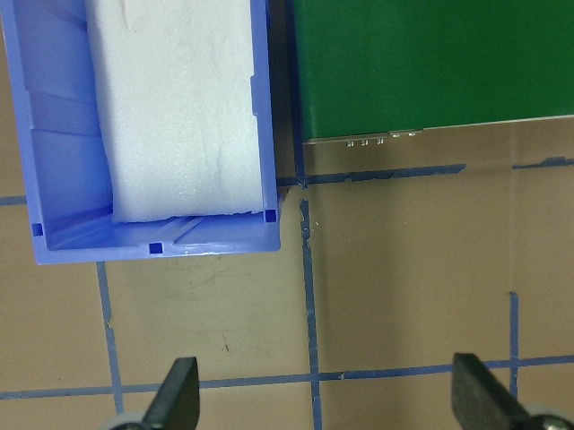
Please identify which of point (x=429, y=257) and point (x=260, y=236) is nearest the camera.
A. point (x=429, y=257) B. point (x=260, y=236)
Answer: B. point (x=260, y=236)
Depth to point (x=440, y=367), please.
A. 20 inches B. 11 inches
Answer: A. 20 inches
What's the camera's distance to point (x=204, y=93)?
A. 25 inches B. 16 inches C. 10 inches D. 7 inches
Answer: B. 16 inches
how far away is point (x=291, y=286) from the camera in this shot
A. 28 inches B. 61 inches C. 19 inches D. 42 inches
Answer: C. 19 inches
